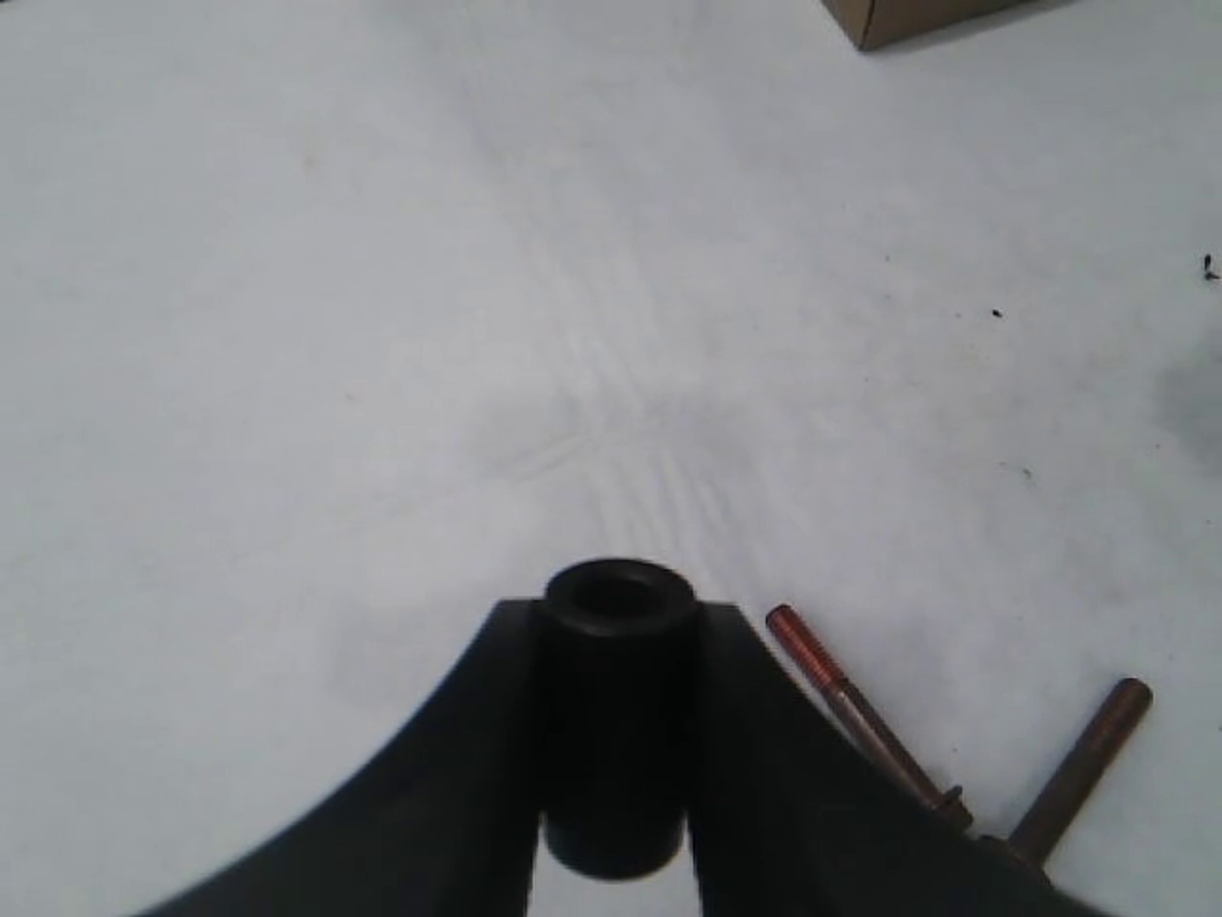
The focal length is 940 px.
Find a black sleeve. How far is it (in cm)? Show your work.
Location: (615, 765)
Edges: (612, 880), (626, 561)
Apparent size = sqrt((626 - 612)**2 + (880 - 561)**2) = 319 px
Real size ~ 3.8 cm
Depth = focal length * real size / apparent size = 940 * 3.8 / 319 = 11.2 cm
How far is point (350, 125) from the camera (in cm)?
38.1
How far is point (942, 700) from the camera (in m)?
0.27
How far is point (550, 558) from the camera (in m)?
0.29
